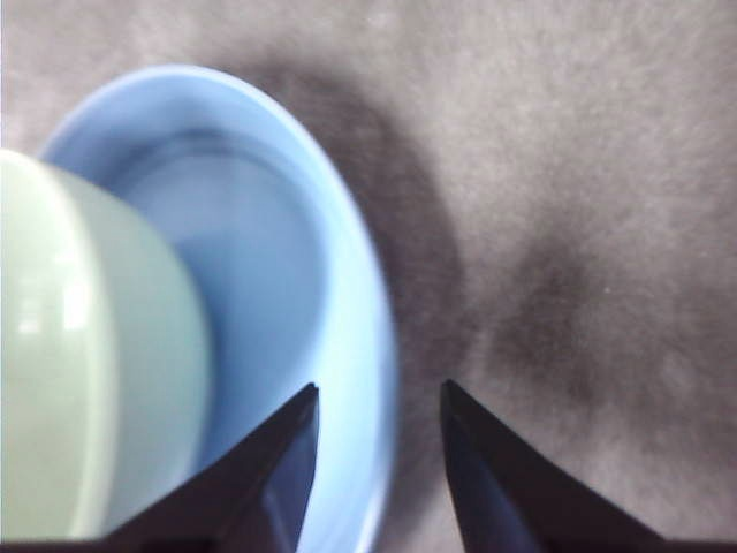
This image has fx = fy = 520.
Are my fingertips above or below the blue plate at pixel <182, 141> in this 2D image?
Below.
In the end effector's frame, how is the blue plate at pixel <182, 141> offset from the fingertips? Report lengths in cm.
Left by 7.3 cm / up by 4.9 cm / forward by 9.3 cm.
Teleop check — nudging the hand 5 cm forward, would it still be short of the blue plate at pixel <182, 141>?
Yes.
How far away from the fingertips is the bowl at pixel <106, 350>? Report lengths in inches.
Approximately 2.6 in.
